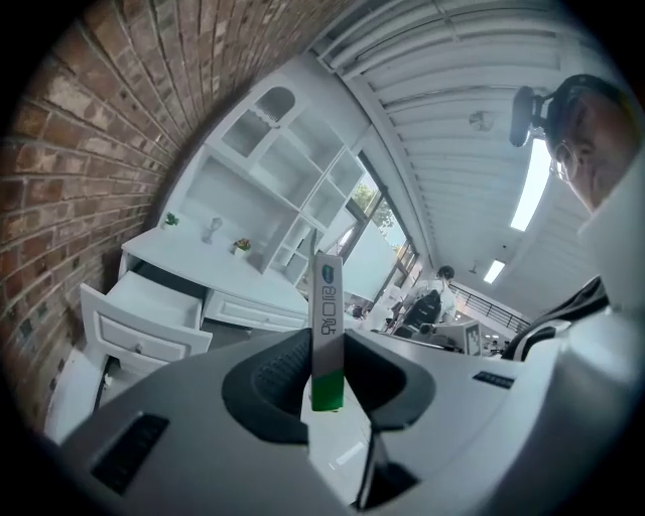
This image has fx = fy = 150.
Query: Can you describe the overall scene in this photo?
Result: A fisheye view from a gripper shows a bright indoor space with a brick wall, a white desk with shelves above it, and a white ceiling with strip lights. A drawer of the desk is pulled open, and a person wearing glasses is partly visible at the right. Windows and a cluttered work area can be seen in the background.
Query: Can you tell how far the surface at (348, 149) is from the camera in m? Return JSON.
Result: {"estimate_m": 1.03}
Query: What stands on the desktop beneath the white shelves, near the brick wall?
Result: Small potted plants and a small pale ornament stand on the desktop.
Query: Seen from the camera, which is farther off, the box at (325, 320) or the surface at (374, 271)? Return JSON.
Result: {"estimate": "surface at (374, 271)"}
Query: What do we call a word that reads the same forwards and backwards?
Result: A palindrome
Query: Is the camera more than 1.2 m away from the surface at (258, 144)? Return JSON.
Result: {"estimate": false}
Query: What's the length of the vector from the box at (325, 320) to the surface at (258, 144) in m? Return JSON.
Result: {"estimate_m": 0.97}
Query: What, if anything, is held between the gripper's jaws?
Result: The gripper is holding a slim, upright white or grey box with a green end and dark lettering.
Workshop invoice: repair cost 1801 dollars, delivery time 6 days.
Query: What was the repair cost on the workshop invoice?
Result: 1801 dollars
